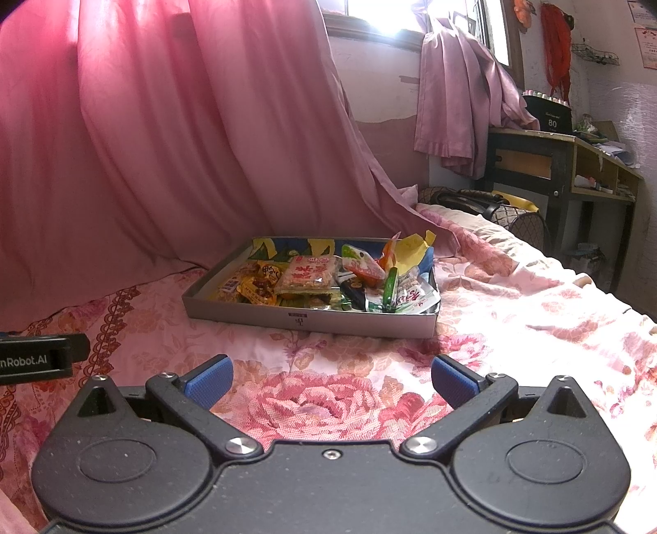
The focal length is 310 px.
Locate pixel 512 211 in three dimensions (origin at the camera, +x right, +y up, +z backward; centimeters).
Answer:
(39.1, 15.7, -57.1)

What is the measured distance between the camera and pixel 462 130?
71.1 cm

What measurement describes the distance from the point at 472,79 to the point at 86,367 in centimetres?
107.4

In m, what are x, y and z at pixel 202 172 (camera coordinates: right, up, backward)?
(-0.265, 0.229, -0.560)

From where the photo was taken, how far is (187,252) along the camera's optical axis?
1.926 feet

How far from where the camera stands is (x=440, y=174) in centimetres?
86.7

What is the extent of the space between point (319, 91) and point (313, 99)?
28 mm

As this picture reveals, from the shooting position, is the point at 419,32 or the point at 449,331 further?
the point at 419,32

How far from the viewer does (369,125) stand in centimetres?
73.2

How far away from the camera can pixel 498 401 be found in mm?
69

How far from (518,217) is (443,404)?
480 mm

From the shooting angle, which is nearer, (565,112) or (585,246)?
(565,112)

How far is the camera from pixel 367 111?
71.4 cm

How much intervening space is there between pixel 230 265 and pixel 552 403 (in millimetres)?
536

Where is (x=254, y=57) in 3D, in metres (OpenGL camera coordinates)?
(-0.147, 0.432, -0.455)

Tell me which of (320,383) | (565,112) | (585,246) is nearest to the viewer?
(320,383)

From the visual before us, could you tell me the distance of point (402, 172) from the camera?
2.692 ft

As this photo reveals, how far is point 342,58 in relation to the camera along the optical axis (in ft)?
2.07

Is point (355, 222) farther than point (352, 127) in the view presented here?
Yes

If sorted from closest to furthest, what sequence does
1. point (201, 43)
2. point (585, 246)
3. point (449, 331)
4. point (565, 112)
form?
point (449, 331) < point (201, 43) < point (565, 112) < point (585, 246)

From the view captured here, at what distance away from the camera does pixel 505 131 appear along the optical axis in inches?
27.88

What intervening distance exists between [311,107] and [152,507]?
25.73 inches

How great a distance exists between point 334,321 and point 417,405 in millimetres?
139
